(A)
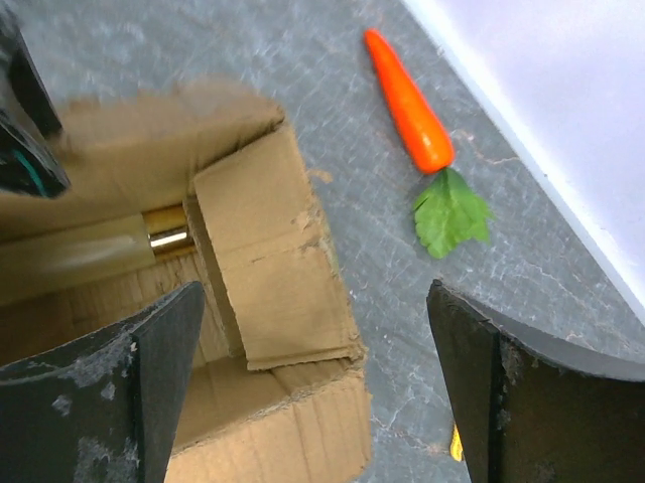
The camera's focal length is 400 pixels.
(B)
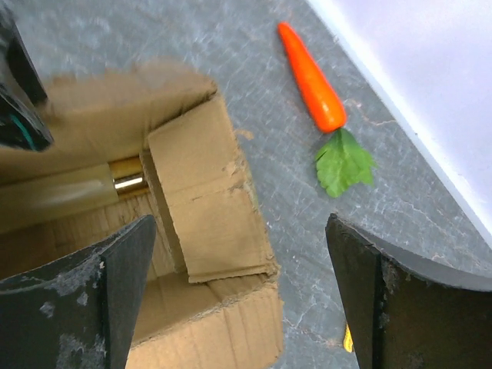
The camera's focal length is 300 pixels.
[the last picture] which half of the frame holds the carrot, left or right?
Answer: right
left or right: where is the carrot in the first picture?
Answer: right
